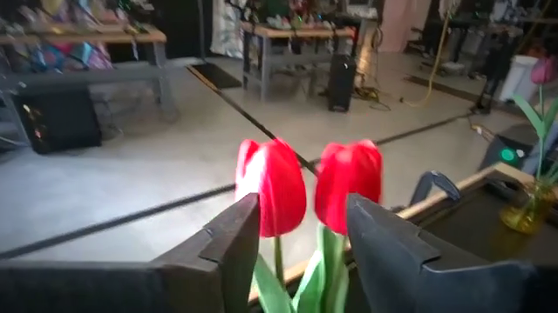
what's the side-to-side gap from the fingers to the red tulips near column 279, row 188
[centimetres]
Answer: left: 1.1
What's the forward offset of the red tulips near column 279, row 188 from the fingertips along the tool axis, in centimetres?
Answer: 2.6
